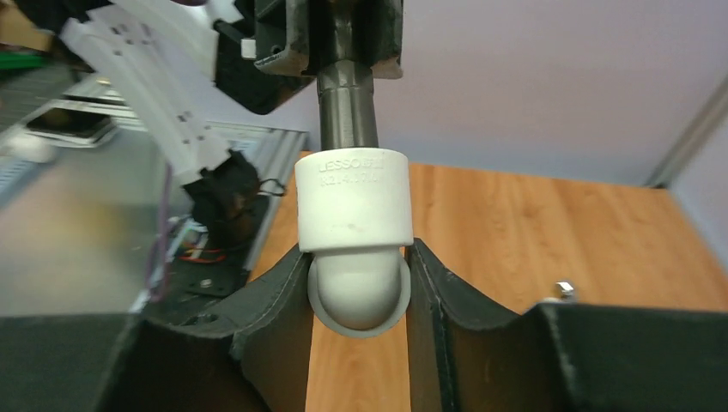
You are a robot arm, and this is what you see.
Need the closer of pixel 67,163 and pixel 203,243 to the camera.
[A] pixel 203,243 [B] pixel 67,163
[A]

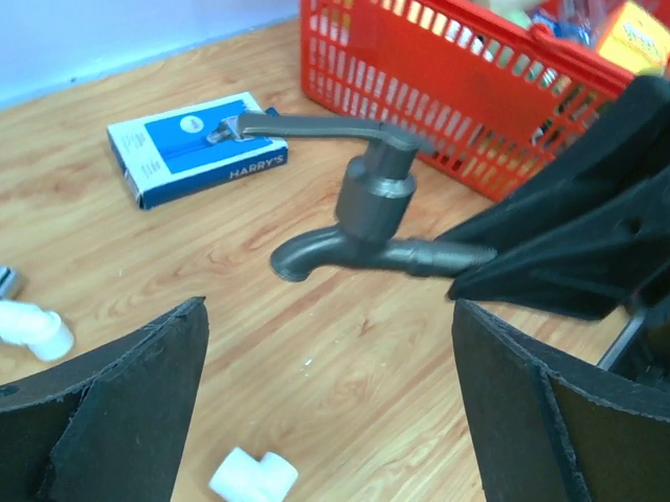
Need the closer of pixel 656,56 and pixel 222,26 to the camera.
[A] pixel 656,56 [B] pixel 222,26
[A]

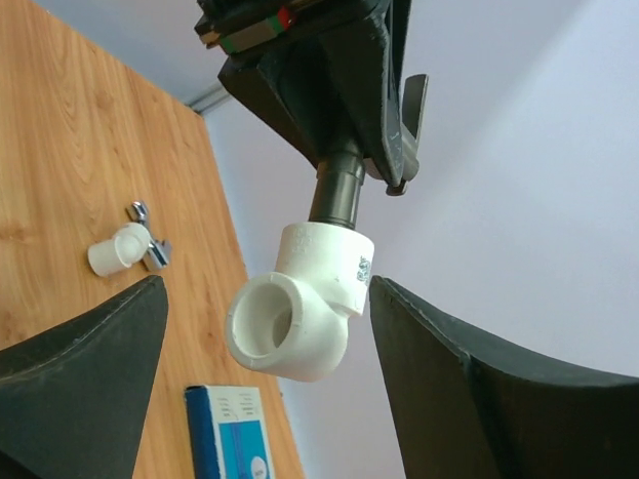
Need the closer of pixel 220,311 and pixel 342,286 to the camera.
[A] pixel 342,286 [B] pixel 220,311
[A]

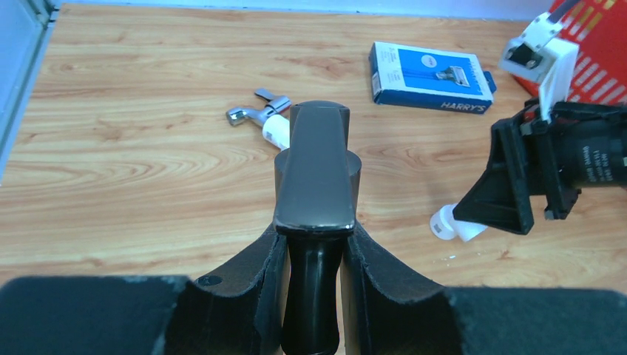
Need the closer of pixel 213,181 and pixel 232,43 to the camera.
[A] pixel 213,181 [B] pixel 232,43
[A]

